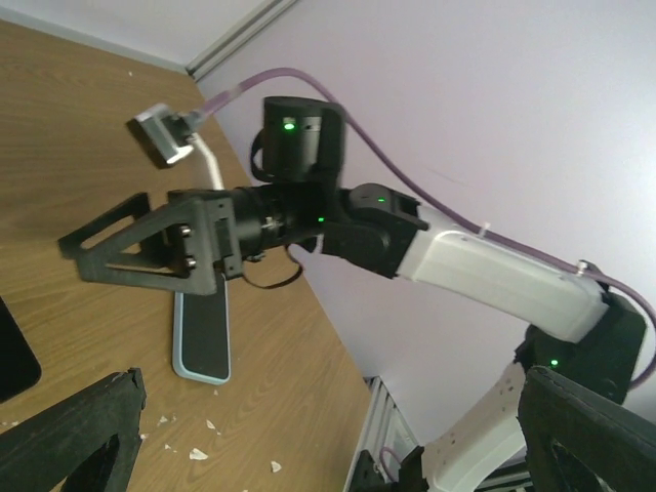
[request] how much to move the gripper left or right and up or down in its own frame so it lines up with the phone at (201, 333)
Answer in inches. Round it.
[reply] left by 6, down by 8
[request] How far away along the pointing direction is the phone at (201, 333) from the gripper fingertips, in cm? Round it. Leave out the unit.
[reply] 29
